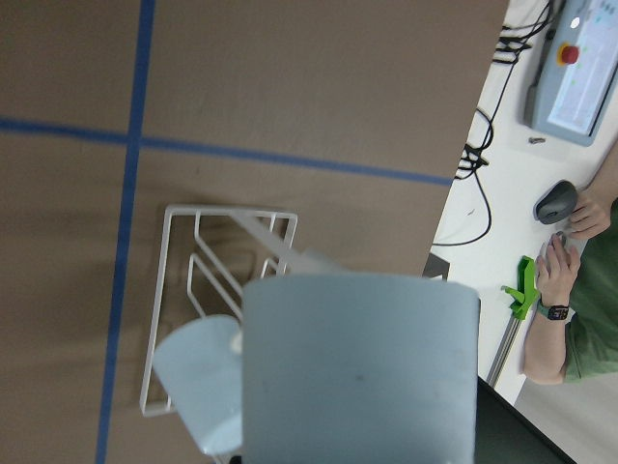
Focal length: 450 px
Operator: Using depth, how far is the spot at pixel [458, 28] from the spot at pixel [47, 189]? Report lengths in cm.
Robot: 44
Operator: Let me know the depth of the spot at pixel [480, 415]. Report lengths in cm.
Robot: 63
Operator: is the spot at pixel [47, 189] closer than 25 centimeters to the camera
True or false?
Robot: False.
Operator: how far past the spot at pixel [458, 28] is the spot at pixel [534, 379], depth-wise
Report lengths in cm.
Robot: 65
